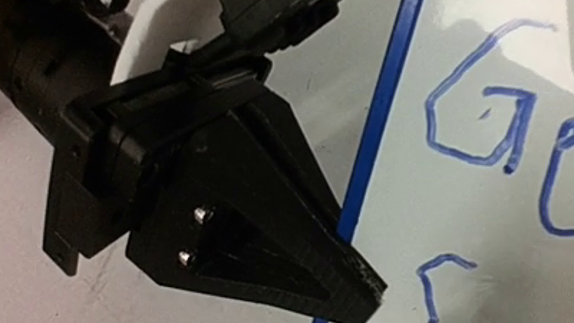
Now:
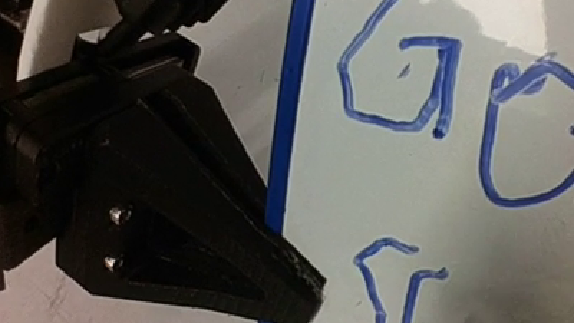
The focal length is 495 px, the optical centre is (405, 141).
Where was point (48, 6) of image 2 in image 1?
[153, 18]
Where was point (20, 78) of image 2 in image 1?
[116, 81]
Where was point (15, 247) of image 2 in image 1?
[97, 238]
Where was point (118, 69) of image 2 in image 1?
[207, 83]
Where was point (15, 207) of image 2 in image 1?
[109, 208]
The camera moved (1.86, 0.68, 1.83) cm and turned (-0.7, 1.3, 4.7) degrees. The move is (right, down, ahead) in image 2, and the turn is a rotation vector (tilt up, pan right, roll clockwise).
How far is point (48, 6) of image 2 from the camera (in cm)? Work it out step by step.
In image 1: (153, 18)
Lens distortion: too large to triangulate
Depth by eye ≈ 10.5 cm
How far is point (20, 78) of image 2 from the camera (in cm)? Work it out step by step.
In image 1: (116, 81)
Lens distortion: too large to triangulate
Depth by eye ≈ 11.2 cm
